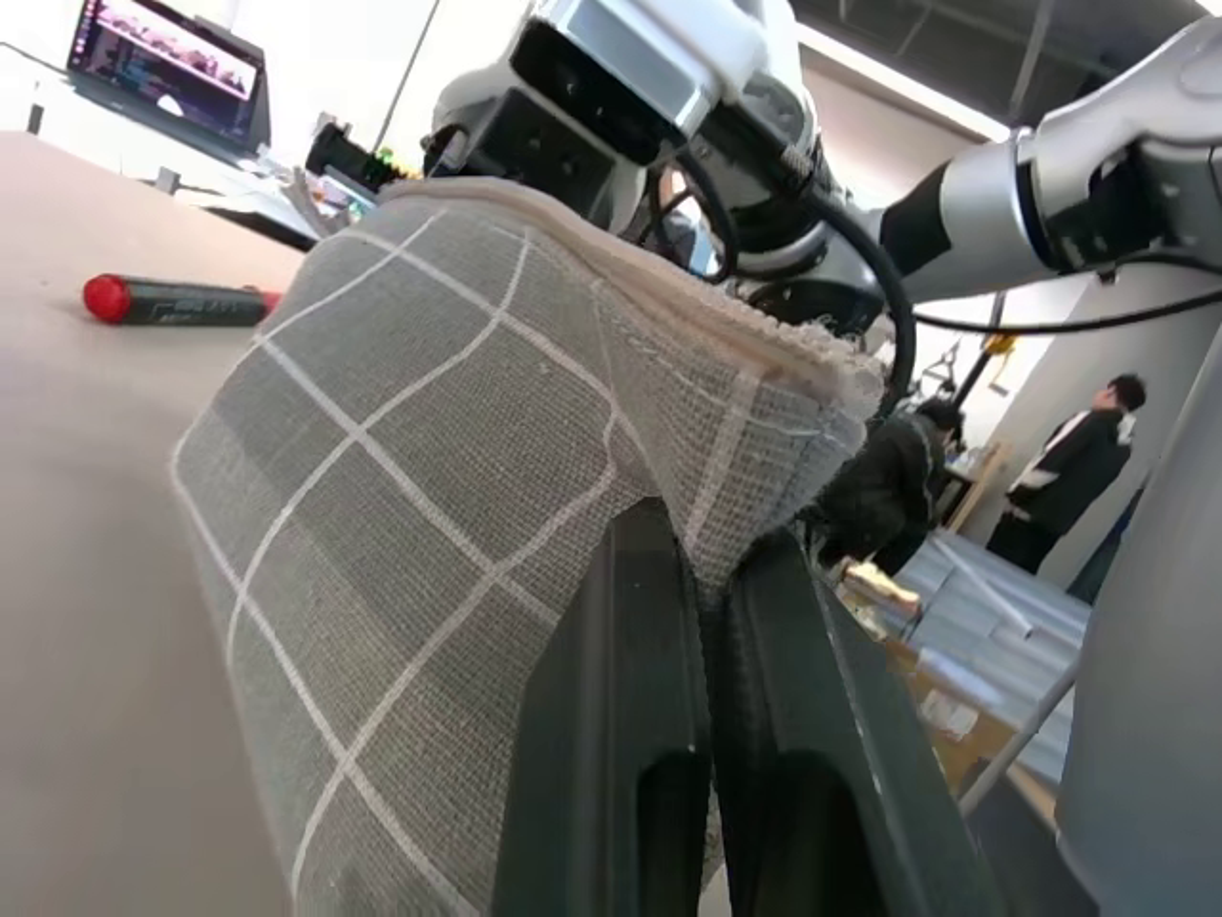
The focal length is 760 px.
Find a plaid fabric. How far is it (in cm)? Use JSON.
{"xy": [478, 373], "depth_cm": 12.9}
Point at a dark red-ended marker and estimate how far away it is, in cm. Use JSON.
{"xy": [121, 300], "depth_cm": 29.9}
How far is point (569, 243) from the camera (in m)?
0.13
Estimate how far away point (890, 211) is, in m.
0.36
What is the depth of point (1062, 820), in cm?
23.2
